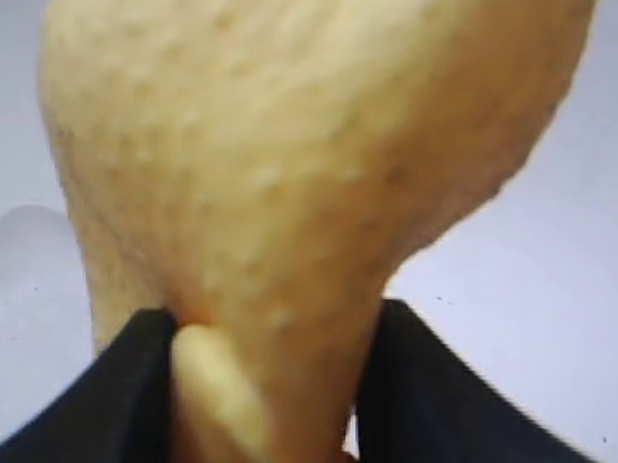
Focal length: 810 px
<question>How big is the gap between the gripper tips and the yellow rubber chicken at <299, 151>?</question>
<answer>~5.2 centimetres</answer>
